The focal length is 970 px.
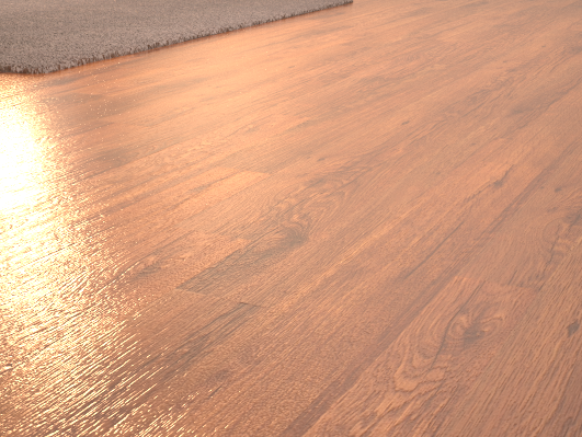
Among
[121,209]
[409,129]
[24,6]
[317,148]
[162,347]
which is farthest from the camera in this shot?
[24,6]

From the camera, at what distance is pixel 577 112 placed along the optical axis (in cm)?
210

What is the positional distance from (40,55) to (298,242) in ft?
5.27

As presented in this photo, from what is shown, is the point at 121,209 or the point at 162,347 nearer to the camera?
the point at 162,347

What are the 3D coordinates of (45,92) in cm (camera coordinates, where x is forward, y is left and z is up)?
(226, 56, 29)

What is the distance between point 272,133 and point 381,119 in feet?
0.83

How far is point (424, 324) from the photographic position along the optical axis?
1026 mm

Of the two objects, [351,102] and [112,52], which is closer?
[351,102]

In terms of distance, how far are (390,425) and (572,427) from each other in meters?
0.16

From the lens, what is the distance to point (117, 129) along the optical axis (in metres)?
1.90

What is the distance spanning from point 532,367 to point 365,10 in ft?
10.4

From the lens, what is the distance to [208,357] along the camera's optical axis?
94 centimetres

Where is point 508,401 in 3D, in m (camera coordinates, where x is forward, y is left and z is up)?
(0.87, -0.20, -0.16)

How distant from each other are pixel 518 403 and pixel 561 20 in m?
3.04

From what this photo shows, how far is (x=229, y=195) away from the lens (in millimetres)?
1478

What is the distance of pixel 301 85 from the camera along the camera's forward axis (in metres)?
2.36

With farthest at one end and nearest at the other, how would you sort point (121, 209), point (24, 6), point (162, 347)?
point (24, 6), point (121, 209), point (162, 347)

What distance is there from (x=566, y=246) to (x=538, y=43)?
6.38 ft

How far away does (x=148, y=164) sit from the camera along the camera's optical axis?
1646 mm

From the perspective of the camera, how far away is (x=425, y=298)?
1096 millimetres

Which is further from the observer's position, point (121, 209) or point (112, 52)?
point (112, 52)

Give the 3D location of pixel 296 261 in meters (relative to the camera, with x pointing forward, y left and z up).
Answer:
(1.21, -0.01, -0.05)

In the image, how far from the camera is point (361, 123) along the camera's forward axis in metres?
1.97
